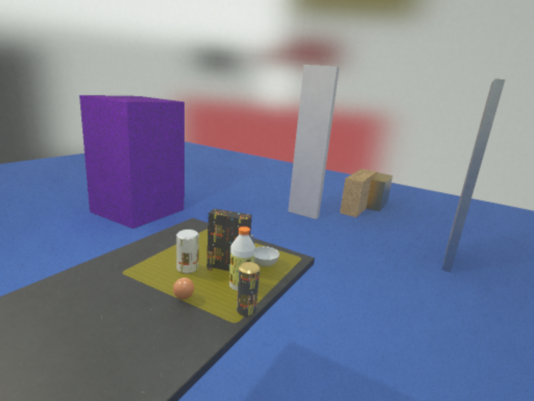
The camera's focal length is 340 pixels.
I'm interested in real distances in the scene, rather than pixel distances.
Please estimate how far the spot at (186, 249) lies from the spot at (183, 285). roughly 14.4 cm
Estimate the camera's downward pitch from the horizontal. roughly 19 deg
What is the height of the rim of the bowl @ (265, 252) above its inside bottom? roughly 3.6 cm
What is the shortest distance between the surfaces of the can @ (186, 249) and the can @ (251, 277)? roughly 21.7 cm
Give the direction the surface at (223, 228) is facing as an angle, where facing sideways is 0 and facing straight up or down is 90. roughly 0 deg
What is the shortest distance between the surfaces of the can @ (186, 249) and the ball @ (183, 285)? roughly 9.3 cm
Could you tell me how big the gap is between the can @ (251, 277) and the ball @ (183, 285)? roughly 12.5 cm
